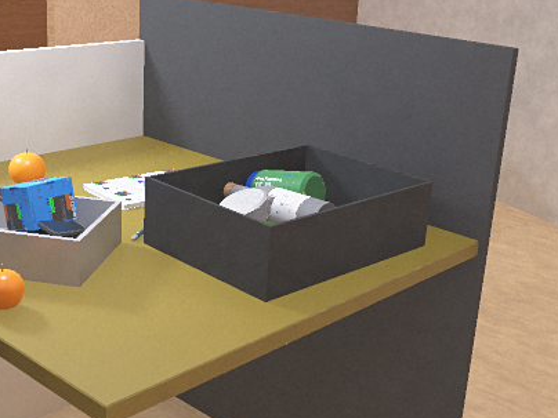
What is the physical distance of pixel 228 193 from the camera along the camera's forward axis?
1.566m

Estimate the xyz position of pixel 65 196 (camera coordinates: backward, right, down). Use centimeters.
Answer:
(-141.2, -34.5, -2.0)

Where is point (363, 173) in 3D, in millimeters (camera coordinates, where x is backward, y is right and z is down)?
(-1649, 158, -67)

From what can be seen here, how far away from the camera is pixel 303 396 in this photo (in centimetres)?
201.8

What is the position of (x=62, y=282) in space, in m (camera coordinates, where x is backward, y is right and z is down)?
(-1.320, -0.327, 0.111)

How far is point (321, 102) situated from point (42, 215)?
0.675 metres

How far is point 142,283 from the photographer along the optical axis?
1.348 metres

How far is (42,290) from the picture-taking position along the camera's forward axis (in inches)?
51.14

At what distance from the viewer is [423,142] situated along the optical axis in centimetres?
166.9

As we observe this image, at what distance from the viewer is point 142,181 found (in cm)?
181.1

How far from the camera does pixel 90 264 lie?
1356mm

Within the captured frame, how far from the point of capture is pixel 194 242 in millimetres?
1409

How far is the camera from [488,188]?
1.599 meters

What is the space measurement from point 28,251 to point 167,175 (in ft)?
0.955
